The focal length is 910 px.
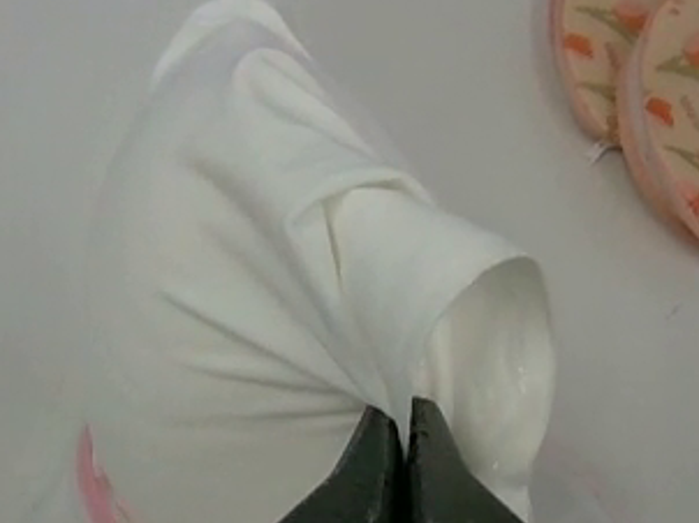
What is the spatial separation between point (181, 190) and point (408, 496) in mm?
81

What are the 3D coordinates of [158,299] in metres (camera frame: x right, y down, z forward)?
(-0.034, 0.007, 0.164)

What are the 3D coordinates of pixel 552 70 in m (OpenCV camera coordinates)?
(0.128, -0.120, 0.566)

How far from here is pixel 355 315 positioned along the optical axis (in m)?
0.143

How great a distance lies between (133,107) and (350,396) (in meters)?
0.405

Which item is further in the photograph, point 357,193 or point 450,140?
point 450,140

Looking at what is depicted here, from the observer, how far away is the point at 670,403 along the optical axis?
0.445m

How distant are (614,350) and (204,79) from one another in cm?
33.7

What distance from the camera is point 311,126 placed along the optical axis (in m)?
0.164

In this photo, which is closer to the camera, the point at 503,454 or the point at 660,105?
the point at 503,454

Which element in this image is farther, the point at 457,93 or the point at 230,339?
the point at 457,93

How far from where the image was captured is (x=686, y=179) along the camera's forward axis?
1.547 feet

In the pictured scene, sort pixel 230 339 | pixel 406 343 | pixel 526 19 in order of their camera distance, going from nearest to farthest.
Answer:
pixel 406 343 → pixel 230 339 → pixel 526 19

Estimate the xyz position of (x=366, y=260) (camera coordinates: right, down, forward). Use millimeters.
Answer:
(3, 0, 145)

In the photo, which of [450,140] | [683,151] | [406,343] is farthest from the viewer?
[450,140]

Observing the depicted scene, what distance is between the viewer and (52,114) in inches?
20.07

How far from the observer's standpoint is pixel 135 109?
1.695 ft

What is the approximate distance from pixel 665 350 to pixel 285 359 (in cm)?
35.8

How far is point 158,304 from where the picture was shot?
16.4 cm

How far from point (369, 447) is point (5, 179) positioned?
16.19 inches

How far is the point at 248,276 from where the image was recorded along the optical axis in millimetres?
157

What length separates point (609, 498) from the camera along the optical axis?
0.414 metres

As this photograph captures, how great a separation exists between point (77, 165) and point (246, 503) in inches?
14.46
